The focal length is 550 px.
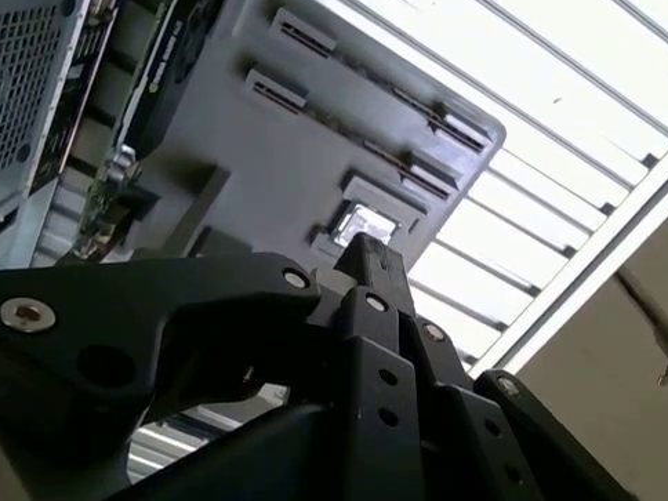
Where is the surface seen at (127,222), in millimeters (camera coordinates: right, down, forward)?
(-131, -17, 351)

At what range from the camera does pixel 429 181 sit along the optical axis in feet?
1.170

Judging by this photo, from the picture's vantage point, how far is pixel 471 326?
427 millimetres

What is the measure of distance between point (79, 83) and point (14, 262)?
0.158 meters

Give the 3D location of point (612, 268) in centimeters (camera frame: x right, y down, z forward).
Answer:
(20.6, 1.3, 39.5)

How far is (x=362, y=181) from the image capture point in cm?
35.4

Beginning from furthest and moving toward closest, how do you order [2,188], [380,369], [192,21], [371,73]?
[371,73], [2,188], [192,21], [380,369]

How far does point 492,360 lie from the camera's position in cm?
44.2

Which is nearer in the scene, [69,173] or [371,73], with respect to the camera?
[371,73]

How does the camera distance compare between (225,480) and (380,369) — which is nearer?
(225,480)

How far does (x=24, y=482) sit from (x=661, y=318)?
64.6 cm

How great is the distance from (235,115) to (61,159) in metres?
0.115

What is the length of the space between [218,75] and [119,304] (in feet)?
0.919

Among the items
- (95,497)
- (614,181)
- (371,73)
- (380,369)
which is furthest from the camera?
(614,181)

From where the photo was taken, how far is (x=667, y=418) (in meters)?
1.540

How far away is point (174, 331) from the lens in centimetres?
8.9

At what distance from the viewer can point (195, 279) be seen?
96 millimetres

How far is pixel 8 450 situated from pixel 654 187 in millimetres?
402

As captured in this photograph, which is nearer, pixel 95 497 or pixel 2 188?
pixel 95 497

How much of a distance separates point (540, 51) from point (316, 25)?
0.134m

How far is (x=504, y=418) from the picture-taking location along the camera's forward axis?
9.3cm

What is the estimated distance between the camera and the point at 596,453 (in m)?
1.617

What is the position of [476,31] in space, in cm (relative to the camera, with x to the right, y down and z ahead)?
(8.4, -12.9, 32.4)
